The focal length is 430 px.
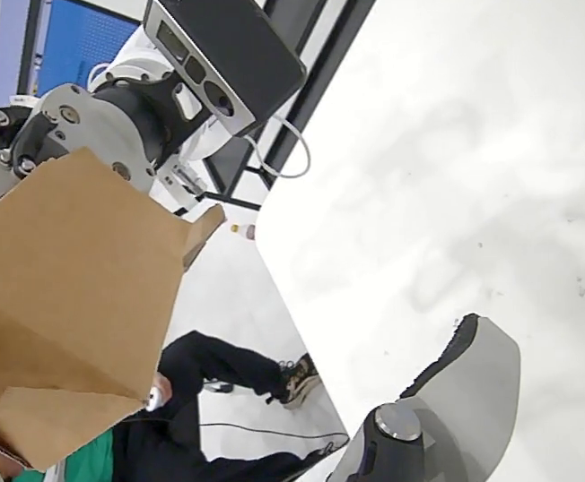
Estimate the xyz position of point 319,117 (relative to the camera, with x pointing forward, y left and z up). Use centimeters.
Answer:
(62.2, -2.7, 16.2)

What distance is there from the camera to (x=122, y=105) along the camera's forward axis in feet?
0.780

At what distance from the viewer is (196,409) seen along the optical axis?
1233mm

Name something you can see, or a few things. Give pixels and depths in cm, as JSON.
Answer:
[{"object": "carton", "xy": [69, 298], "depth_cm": 13.6}]

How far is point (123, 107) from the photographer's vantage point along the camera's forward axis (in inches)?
9.36

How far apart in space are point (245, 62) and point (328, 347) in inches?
14.76

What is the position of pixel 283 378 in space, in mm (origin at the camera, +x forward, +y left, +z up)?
(1488, 45, -487)

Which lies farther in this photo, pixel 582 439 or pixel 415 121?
pixel 415 121

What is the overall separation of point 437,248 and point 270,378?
113.7 centimetres

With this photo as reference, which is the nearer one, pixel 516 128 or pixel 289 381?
pixel 516 128

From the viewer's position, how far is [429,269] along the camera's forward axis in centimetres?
43.4

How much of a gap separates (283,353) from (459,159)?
138.1 centimetres

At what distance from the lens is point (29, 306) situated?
126 millimetres

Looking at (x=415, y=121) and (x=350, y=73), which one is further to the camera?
(x=350, y=73)

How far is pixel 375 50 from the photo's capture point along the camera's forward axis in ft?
1.826

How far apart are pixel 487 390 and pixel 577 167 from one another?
320mm

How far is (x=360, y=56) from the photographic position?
1.903 feet

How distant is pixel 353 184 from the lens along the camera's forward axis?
0.542 m
